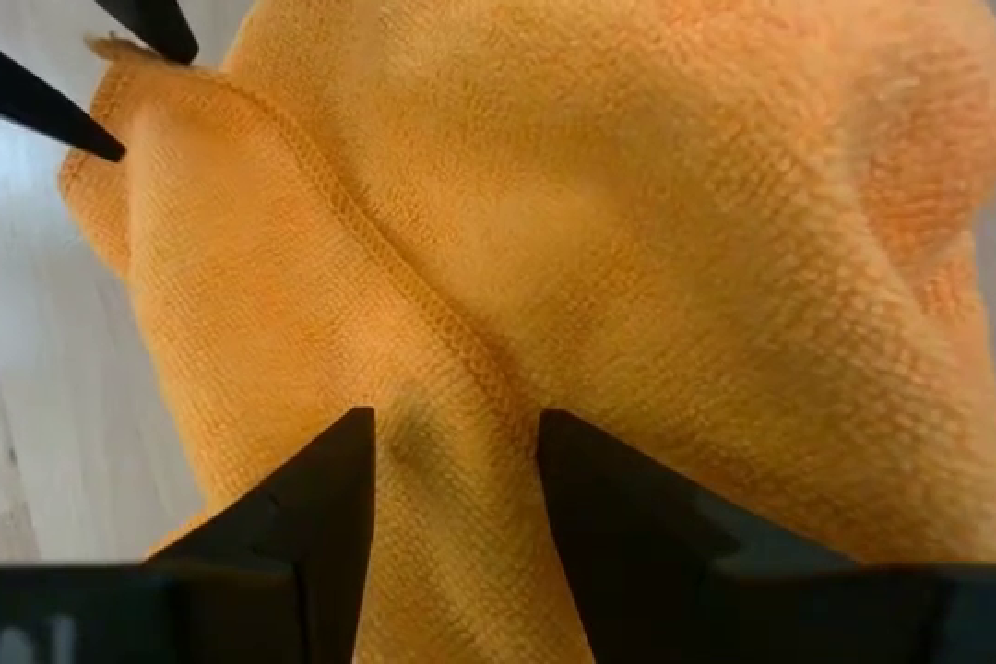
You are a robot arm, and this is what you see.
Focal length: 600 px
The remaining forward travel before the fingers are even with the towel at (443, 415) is 0.8 centimetres.
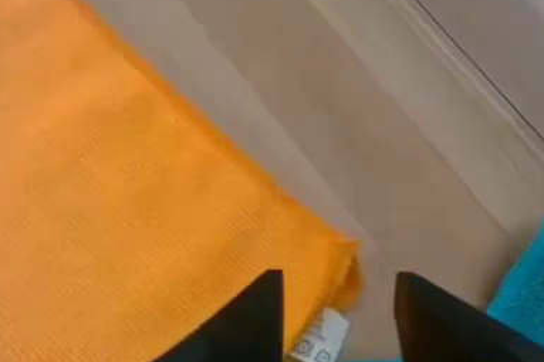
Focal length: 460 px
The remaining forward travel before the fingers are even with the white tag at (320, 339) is 4.4 centimetres.
